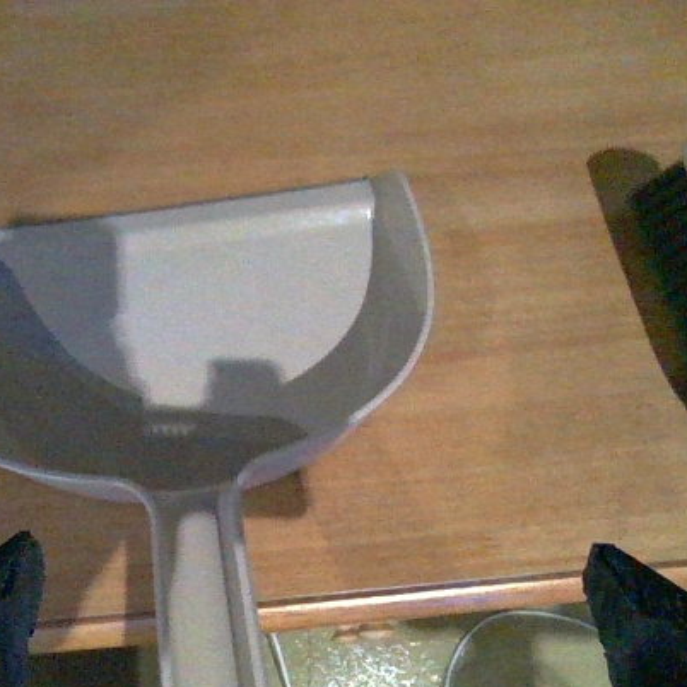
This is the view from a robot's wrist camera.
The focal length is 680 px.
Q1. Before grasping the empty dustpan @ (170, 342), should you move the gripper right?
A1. No.

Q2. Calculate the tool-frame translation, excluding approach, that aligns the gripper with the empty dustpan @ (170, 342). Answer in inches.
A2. The gripper should go 1.9 in to the left and 2.5 in down.

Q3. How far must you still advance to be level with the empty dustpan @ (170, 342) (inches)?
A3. Looks like 8.9 in.

